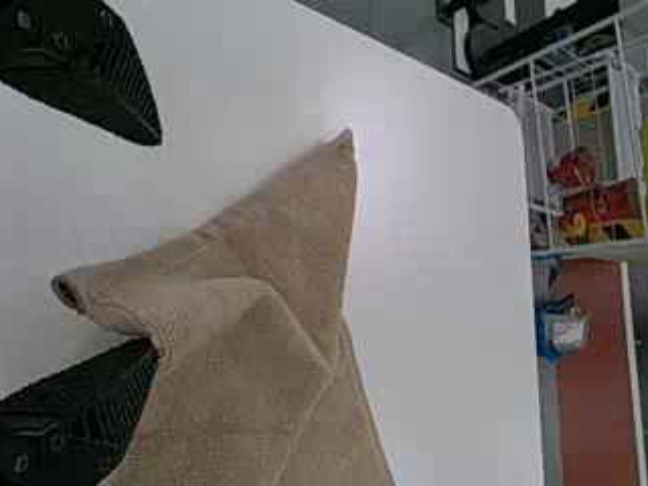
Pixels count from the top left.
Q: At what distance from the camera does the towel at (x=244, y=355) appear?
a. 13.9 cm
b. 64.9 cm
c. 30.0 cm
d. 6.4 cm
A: c
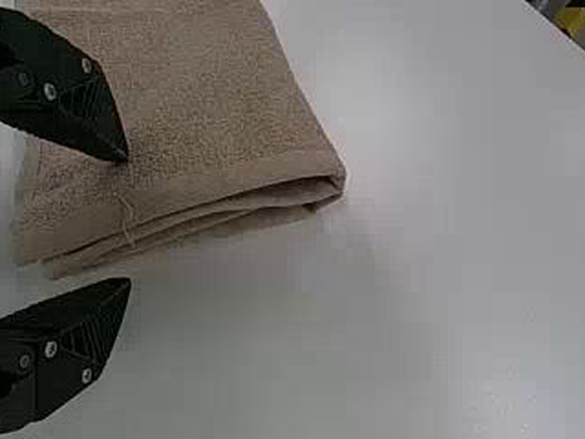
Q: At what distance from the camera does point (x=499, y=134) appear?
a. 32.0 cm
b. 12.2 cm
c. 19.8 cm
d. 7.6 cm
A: a
